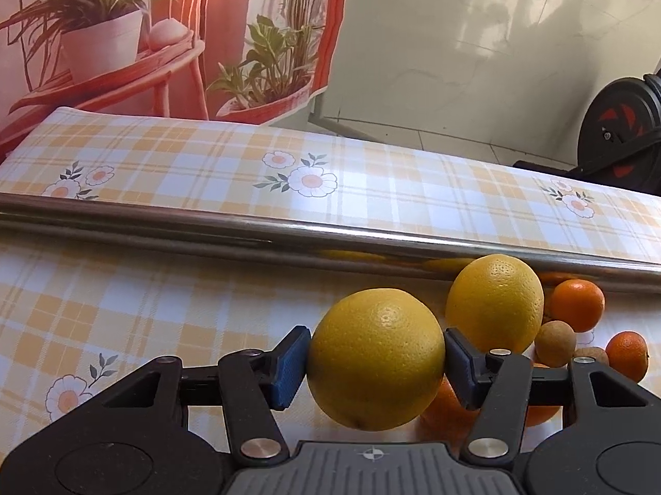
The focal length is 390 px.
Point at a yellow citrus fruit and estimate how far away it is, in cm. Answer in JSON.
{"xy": [376, 349], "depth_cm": 11.5}
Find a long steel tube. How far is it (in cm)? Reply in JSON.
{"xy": [159, 228], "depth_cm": 20.6}
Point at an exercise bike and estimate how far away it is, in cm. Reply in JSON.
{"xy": [640, 131], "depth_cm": 95.1}
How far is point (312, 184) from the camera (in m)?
0.296
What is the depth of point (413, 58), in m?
1.175
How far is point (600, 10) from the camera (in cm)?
102.2
